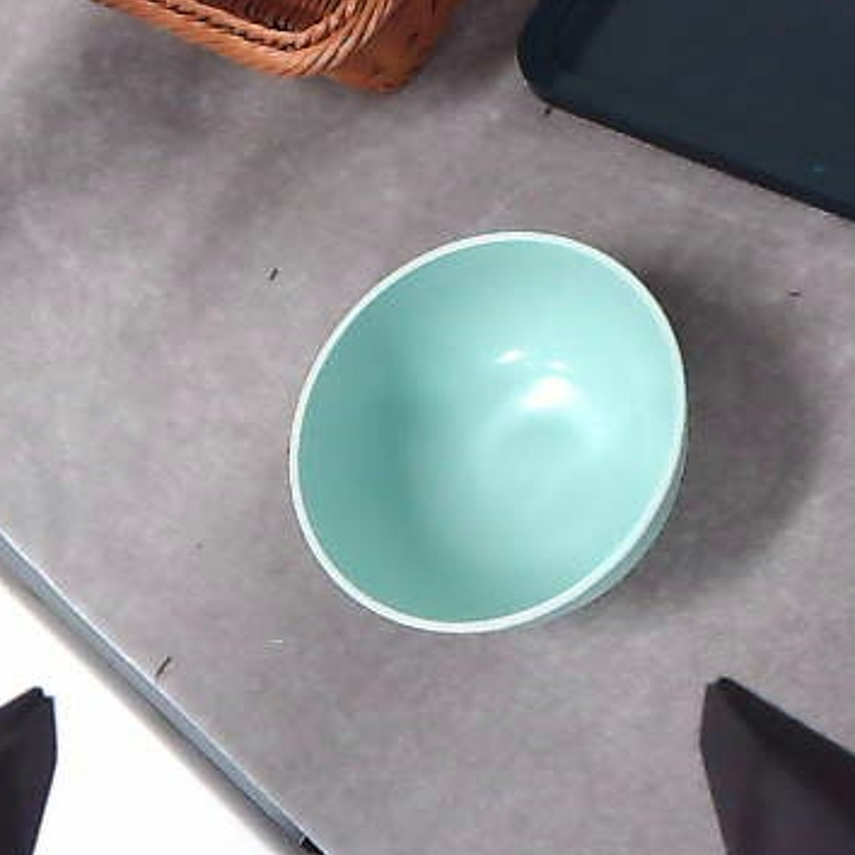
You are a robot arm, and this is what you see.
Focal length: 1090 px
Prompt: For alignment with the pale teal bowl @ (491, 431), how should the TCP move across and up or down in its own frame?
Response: right by 3.7 cm and down by 5.1 cm

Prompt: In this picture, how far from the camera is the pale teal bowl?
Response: about 36.3 cm

